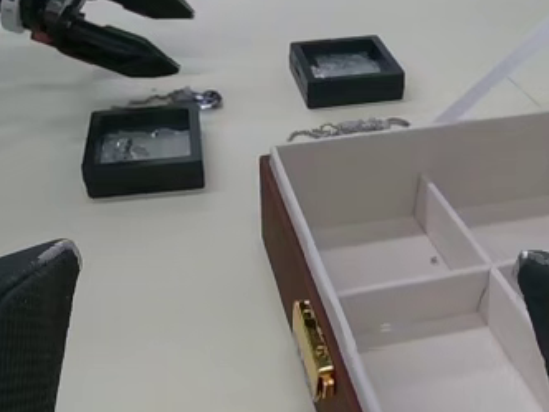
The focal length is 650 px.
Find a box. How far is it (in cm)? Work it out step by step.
Pixel: (326, 88)
Endpoints: (295, 76), (399, 67)
Size in pixels = √((399 - 295)² + (76 - 67)²) = 104 px
True size ≈ 7.3 cm
Depth = focal length · true size / size in pixels = 650 · 7.3 / 104 = 45.6 cm
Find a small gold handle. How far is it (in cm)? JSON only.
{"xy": [311, 344], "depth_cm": 21.9}
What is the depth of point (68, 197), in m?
0.381
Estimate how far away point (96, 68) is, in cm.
51.1
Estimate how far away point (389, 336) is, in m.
0.273
